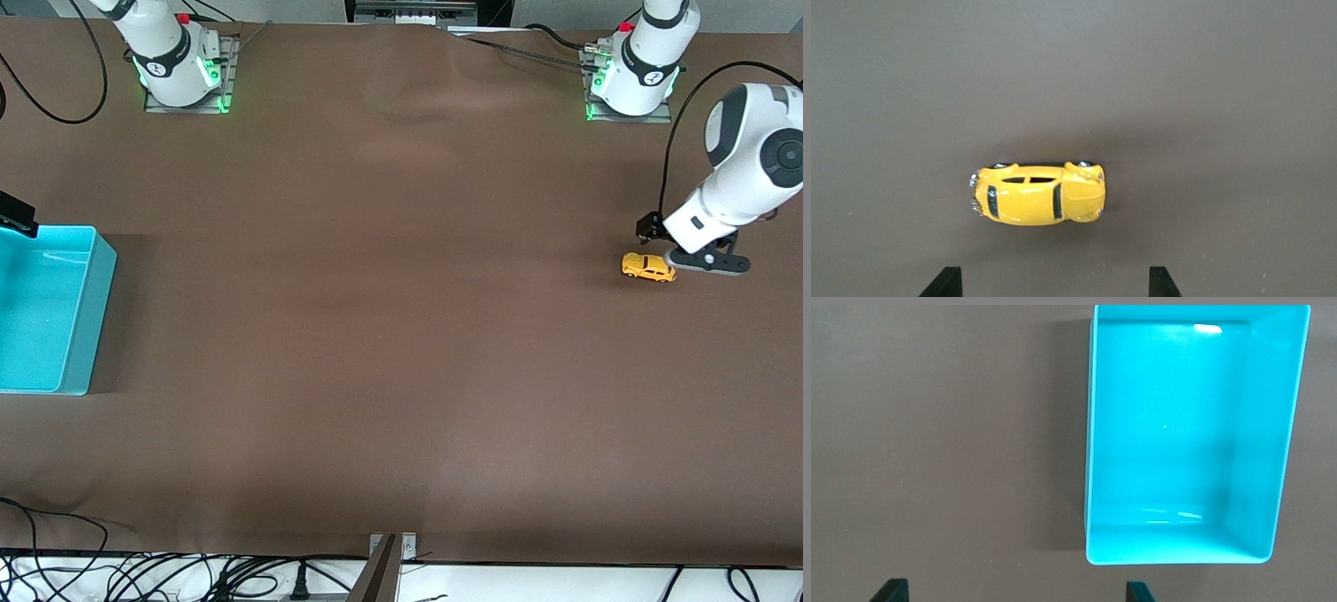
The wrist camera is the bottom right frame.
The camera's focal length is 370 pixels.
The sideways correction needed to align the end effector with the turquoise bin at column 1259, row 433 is 29.8 cm right.
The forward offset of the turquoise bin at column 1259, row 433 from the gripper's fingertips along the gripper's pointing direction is 33.1 cm.
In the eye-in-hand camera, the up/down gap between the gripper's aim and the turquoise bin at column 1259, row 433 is 5.0 cm up.
